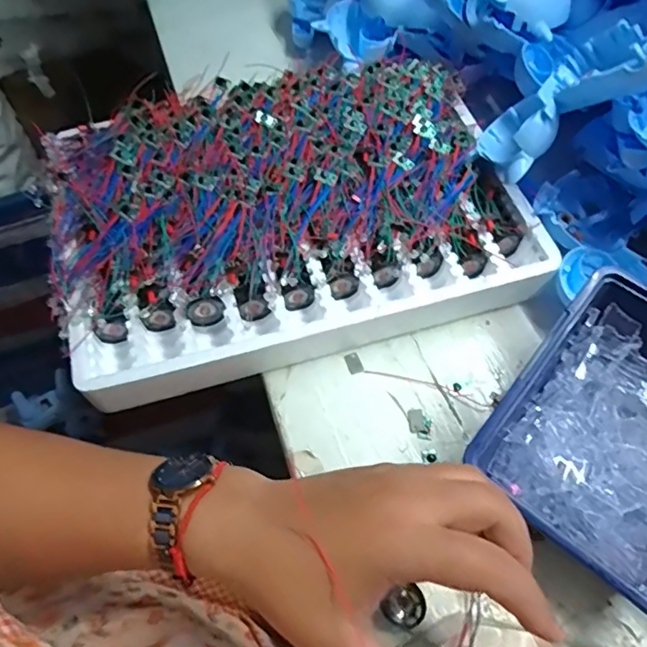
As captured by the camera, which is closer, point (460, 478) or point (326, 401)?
point (460, 478)

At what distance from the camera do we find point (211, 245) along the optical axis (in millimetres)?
377

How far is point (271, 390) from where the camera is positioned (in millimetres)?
378

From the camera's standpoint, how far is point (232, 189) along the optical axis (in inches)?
15.60

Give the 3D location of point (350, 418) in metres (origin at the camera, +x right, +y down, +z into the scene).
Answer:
(0.019, 0.066, 0.367)

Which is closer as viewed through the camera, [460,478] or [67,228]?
[460,478]

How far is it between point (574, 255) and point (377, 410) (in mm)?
189

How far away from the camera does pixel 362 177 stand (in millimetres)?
406

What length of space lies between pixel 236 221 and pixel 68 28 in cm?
80.2

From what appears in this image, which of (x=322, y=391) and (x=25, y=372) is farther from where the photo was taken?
(x=25, y=372)

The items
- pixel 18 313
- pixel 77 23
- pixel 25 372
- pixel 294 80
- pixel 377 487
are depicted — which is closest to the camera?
pixel 377 487

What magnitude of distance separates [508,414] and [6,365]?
1156 millimetres

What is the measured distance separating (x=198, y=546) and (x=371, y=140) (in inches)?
12.52

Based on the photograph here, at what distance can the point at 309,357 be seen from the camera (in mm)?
384

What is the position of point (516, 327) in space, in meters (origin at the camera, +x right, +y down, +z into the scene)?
(0.149, 0.003, 0.409)

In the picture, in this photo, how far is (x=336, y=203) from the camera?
39.9 cm

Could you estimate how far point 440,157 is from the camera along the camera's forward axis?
1.338 feet

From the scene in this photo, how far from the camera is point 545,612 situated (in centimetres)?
20.6

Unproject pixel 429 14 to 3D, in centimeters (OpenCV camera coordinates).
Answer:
(9.7, -28.3, 49.2)

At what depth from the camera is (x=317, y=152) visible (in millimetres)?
412

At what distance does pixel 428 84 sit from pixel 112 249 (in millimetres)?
285

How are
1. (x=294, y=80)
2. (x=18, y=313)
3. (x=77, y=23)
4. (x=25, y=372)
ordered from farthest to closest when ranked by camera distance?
(x=25, y=372), (x=18, y=313), (x=77, y=23), (x=294, y=80)

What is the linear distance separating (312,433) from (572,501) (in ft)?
0.542
